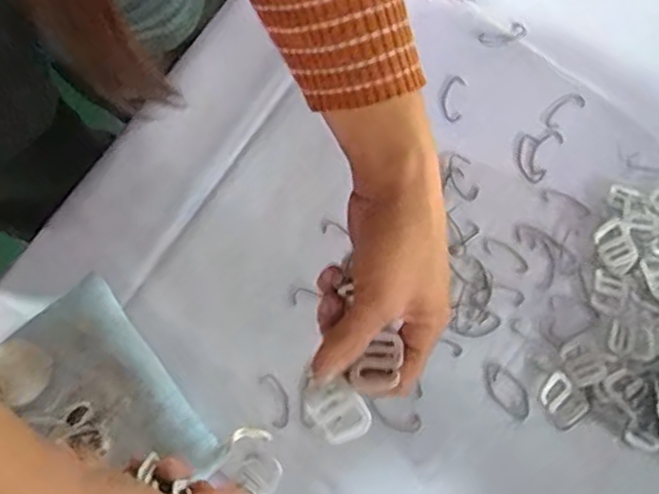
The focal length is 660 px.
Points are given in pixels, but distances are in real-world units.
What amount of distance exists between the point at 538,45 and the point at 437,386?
0.285m

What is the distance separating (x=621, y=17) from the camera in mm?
552

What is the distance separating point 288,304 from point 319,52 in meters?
0.227

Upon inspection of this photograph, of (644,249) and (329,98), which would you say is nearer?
(329,98)

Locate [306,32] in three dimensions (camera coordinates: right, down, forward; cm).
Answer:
(-1.1, -9.9, 30.5)

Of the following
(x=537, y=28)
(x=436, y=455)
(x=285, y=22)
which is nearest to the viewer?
(x=285, y=22)

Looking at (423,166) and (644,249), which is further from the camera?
(644,249)

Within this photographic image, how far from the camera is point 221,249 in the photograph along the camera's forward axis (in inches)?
19.81

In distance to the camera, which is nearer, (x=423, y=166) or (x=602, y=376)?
(x=423, y=166)

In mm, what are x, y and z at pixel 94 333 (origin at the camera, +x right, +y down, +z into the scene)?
(-162, 60, 452)

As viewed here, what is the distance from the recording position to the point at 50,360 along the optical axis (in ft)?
1.462

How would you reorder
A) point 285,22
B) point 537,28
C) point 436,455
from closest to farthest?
point 285,22, point 436,455, point 537,28

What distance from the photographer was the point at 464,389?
482 mm

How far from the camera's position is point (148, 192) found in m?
0.515

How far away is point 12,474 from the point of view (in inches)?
12.03

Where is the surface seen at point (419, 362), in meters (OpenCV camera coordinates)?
(0.047, 0.060, 0.349)

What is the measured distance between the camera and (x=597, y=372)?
18.96 inches

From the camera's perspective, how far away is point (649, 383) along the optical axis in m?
0.476

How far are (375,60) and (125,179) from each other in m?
0.282

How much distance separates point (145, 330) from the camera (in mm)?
488

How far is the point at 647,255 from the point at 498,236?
0.361 ft

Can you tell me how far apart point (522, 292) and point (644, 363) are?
0.096 m

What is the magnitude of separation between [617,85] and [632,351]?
0.209 metres
